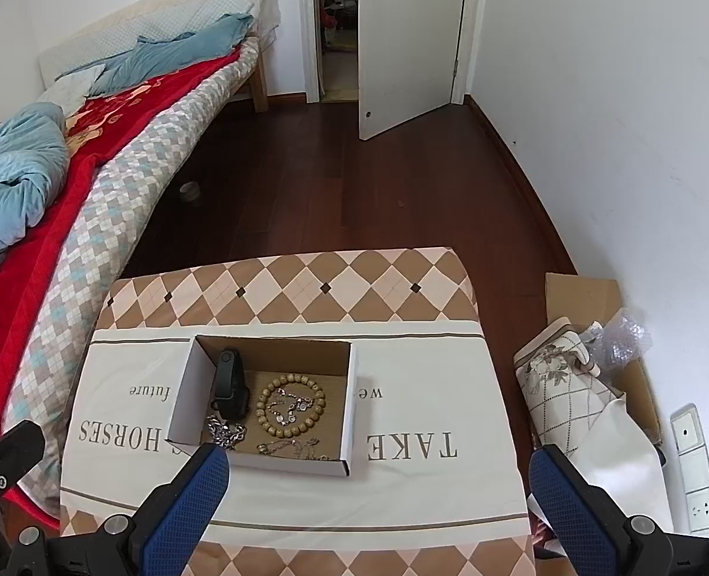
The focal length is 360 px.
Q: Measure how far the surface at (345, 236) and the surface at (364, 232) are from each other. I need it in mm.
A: 66
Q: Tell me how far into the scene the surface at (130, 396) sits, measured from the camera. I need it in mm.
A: 393
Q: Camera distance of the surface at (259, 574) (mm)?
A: 265
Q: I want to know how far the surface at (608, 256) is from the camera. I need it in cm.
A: 81.7
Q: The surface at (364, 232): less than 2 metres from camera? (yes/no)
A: Yes.
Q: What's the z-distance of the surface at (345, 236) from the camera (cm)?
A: 121.3
